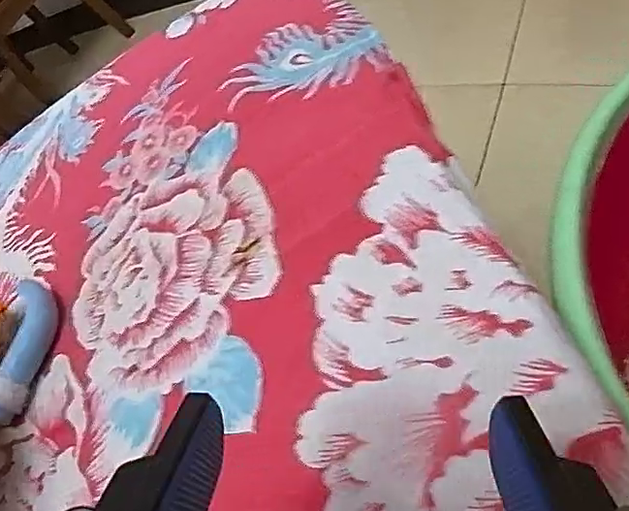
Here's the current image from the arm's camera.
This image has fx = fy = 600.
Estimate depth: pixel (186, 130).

It's about 310mm away.

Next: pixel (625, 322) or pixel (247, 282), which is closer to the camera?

That would be pixel (247, 282).

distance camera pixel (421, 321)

Estimated at 187mm.

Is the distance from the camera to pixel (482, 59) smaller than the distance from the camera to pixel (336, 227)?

no

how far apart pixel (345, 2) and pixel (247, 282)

That's roughly 186mm.

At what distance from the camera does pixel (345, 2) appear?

Estimated at 322mm.

